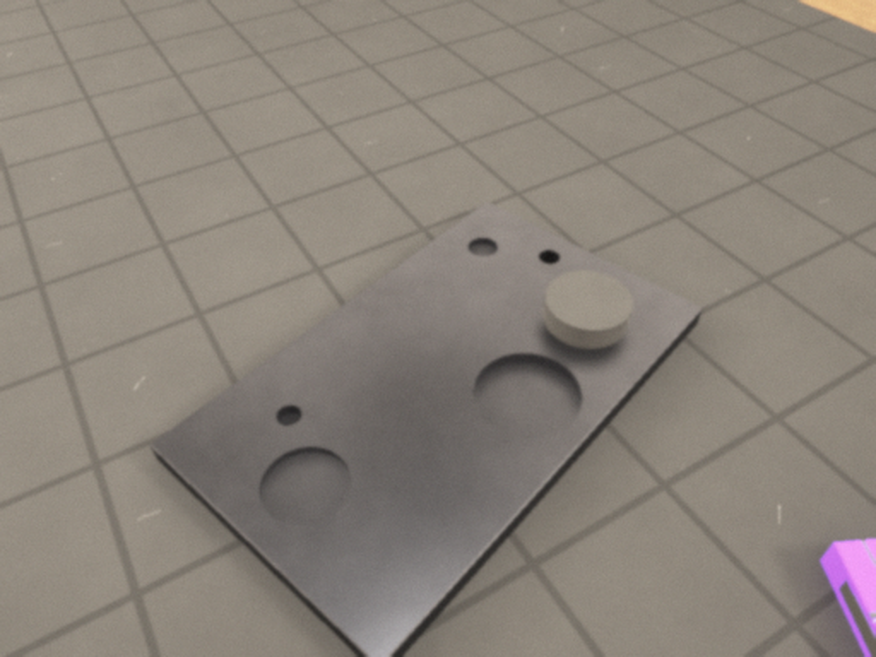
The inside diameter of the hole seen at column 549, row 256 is 10 millimeters.
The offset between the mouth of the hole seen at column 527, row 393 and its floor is 6 millimeters.
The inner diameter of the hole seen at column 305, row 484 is 32 millimeters.
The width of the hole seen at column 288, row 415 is 10 millimeters.
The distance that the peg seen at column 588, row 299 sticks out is 11 millimeters.
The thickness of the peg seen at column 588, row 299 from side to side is 37 millimeters.
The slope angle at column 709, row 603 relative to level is 0°.
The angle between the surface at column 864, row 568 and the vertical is 90°.
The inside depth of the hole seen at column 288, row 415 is 5 millimeters.
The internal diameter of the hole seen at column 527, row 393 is 43 millimeters.
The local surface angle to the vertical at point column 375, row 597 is 90°.
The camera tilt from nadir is 44°.
